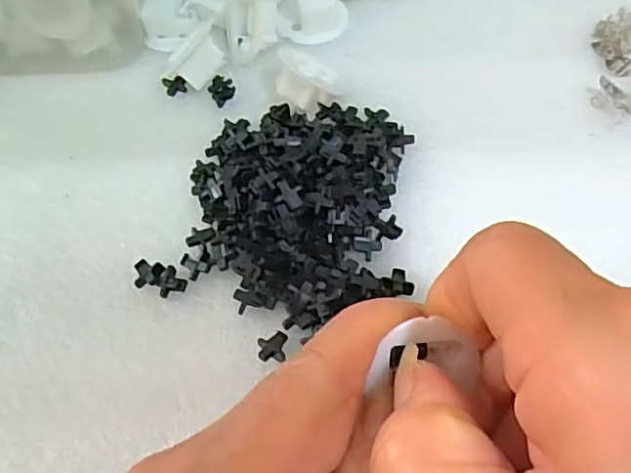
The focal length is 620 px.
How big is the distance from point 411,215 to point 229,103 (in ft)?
0.304

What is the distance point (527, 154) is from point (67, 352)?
17.9cm

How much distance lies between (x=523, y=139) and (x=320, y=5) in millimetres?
105

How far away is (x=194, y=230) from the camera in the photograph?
8.71 inches

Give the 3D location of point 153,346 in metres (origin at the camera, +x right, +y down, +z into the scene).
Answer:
(-0.053, 0.036, 0.204)

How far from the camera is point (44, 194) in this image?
0.788ft

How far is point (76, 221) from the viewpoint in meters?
0.233

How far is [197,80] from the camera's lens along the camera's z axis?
254 mm

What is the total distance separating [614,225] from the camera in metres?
0.217

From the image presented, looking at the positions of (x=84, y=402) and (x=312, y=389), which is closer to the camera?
(x=312, y=389)

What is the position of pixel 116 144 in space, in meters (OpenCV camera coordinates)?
(-0.081, -0.038, 0.251)

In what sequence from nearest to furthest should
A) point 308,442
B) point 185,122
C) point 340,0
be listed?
point 308,442 < point 185,122 < point 340,0

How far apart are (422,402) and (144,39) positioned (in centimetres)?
21.8

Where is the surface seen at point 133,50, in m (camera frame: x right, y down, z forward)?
(-0.082, -0.083, 0.276)

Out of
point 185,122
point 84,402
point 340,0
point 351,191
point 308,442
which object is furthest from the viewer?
point 340,0

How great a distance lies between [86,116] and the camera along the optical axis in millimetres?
260

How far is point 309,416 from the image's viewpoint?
12.9cm

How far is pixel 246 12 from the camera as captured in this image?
0.879 feet

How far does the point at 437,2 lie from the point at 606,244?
13.9 cm

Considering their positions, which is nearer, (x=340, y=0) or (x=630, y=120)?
(x=630, y=120)

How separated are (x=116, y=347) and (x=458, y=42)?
18.9 centimetres

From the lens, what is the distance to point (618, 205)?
0.725 ft

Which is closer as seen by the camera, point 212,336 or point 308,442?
point 308,442
